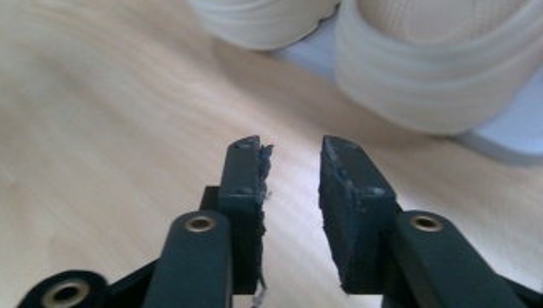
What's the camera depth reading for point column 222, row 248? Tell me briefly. Somewhere near 0.064 meters.
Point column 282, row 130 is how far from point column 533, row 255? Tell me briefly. Roughly 0.130 meters.
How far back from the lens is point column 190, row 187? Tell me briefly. 0.206 meters or so.
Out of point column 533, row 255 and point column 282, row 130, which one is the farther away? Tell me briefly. point column 282, row 130
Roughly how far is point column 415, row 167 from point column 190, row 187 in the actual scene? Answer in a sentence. I'd say 0.121 meters.
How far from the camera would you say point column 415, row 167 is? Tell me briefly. Somewhere near 0.183 meters.
